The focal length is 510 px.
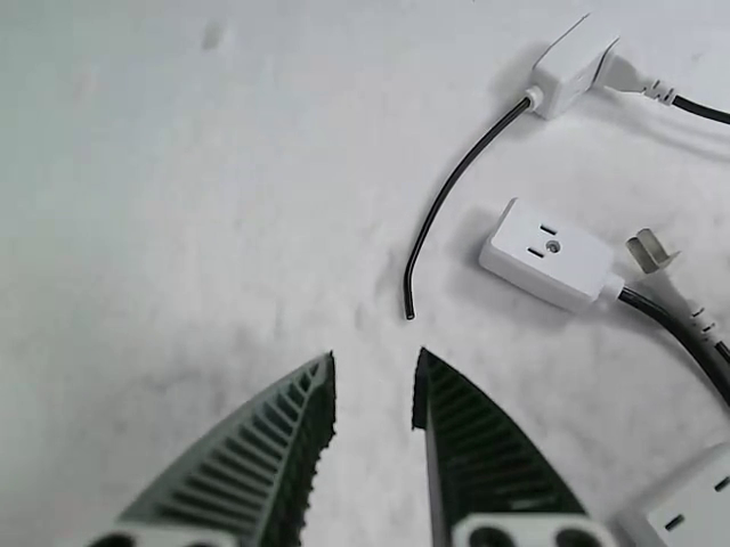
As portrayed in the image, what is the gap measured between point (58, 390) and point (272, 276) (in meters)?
0.10

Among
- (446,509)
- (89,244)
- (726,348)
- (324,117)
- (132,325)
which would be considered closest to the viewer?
(446,509)

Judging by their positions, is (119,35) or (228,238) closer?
(228,238)

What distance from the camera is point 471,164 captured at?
0.844 ft

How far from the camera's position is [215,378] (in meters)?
0.22

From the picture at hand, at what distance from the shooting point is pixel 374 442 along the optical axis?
20.3 cm

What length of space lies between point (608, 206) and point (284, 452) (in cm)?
20.5

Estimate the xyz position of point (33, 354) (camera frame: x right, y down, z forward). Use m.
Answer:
(-0.148, 0.036, 0.230)

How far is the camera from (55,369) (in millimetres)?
226

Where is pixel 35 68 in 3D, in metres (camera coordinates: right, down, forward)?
(-0.200, -0.125, 0.312)

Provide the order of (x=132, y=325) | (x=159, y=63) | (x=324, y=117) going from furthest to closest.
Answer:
1. (x=159, y=63)
2. (x=324, y=117)
3. (x=132, y=325)

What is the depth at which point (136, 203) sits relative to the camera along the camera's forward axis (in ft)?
0.86

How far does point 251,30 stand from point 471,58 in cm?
13.3

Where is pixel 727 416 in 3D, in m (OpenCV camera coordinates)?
(0.139, 0.055, 0.198)

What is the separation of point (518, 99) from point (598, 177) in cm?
6.0

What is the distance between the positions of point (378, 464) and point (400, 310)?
0.06 metres

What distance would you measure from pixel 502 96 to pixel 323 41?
11.0 centimetres

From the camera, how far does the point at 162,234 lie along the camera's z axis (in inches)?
9.95

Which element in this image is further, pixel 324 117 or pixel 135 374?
pixel 324 117

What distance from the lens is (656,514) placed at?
0.556 feet

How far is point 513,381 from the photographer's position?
21.0 centimetres

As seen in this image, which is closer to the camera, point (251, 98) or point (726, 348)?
point (726, 348)

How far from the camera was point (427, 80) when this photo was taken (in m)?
0.28
